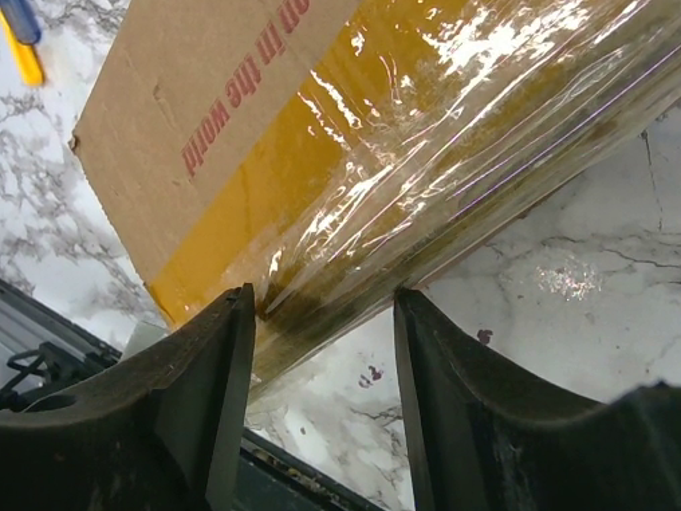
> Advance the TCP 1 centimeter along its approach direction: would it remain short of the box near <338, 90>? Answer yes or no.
yes
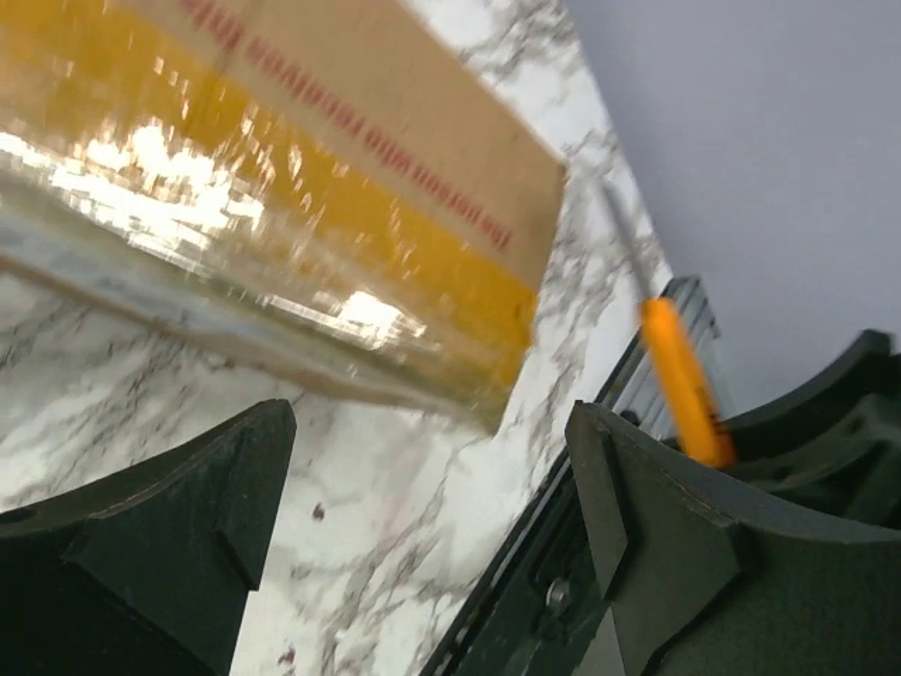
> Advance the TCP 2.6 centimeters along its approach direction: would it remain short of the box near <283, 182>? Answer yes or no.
yes
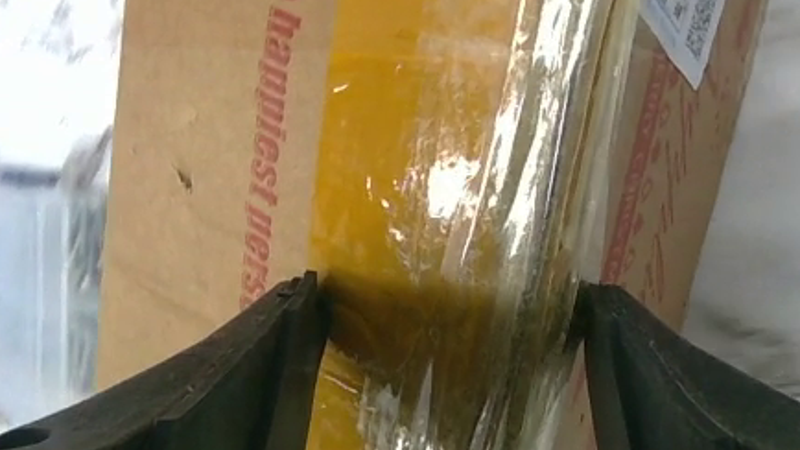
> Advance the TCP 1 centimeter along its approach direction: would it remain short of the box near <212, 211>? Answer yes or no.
yes
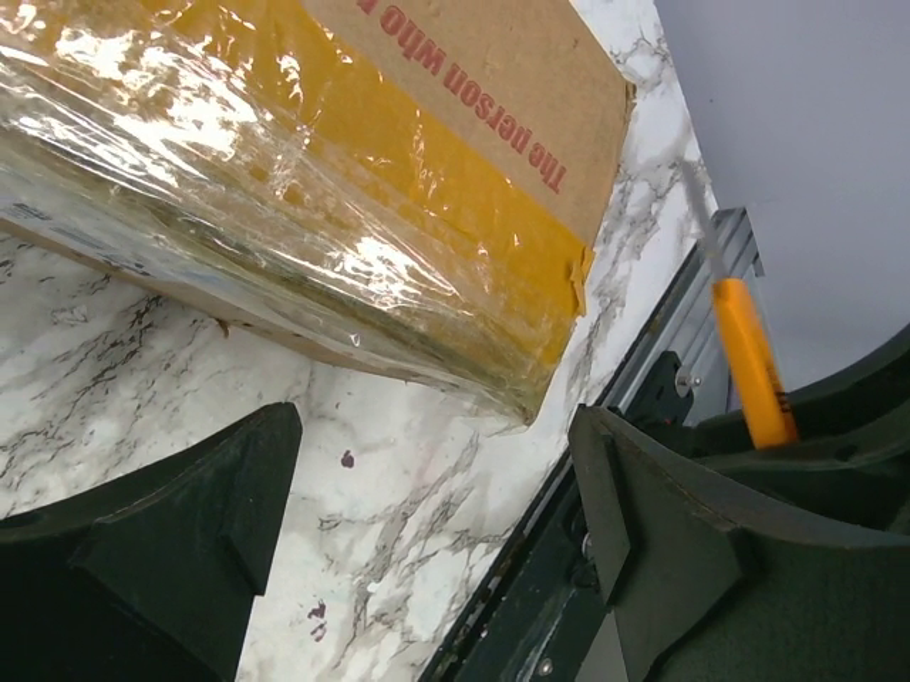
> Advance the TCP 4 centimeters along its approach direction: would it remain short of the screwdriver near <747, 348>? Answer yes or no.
yes
